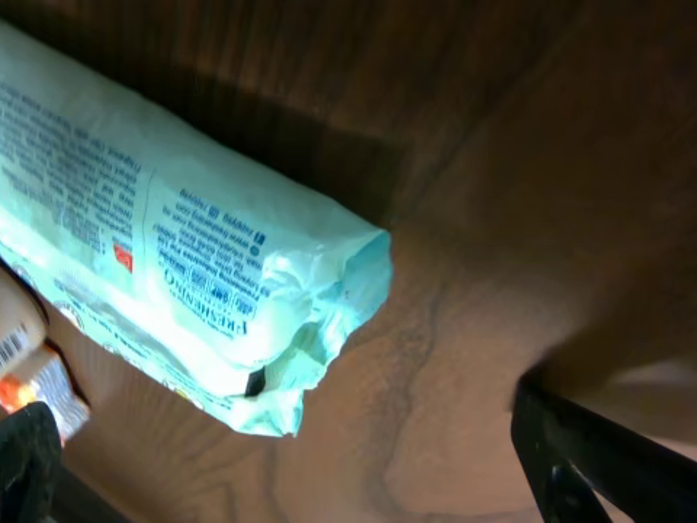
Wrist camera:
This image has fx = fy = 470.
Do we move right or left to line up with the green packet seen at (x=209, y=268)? left
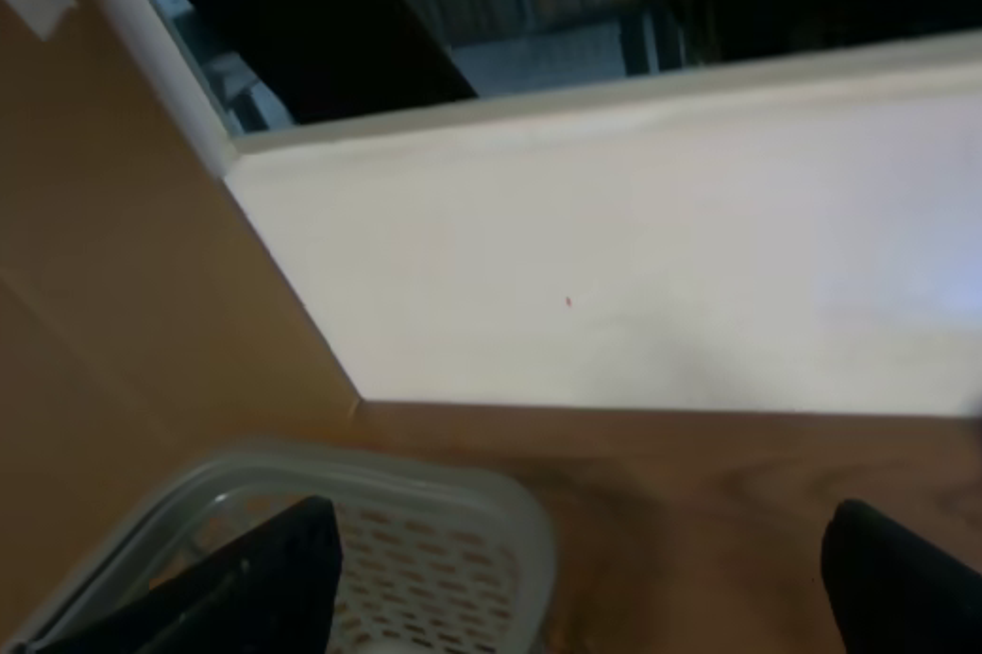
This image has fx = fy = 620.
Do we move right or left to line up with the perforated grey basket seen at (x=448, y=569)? left
